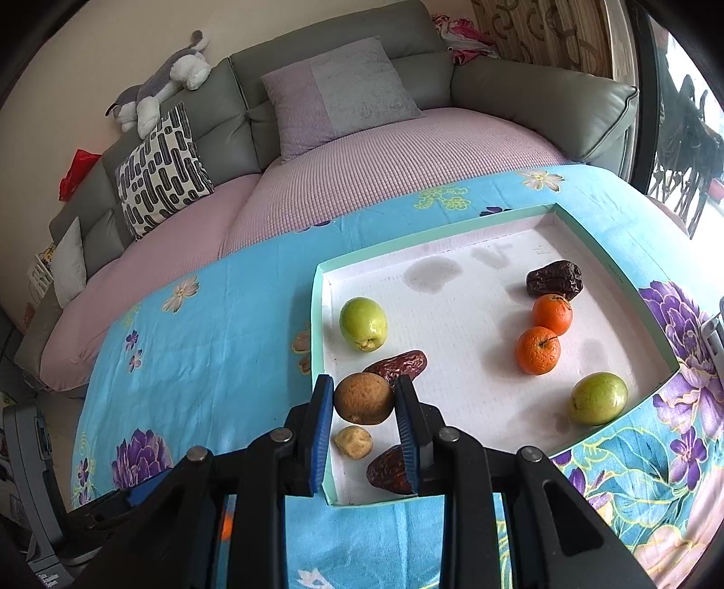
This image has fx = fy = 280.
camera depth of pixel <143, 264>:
58.3 centimeters.
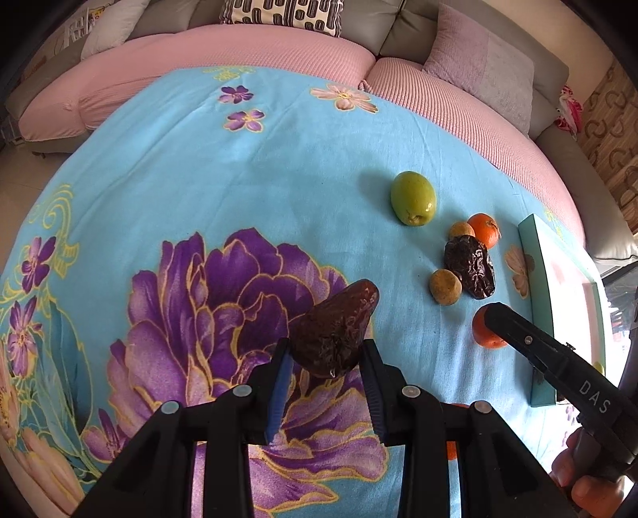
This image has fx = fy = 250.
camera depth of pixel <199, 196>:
15.1 centimeters.
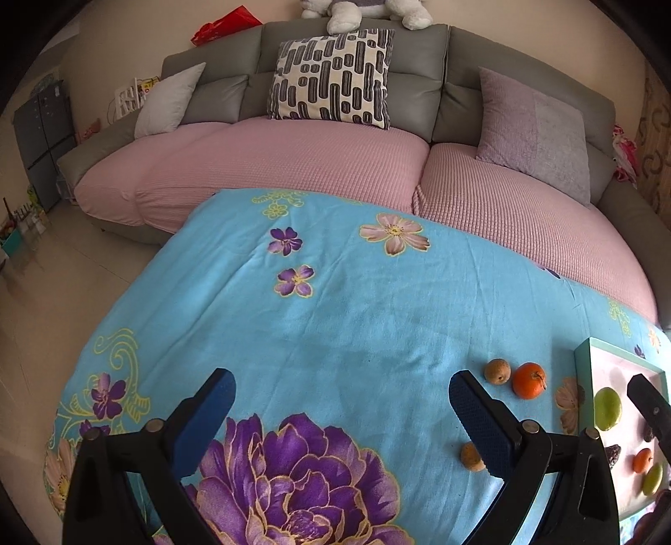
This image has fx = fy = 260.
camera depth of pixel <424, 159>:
62.3 centimeters.
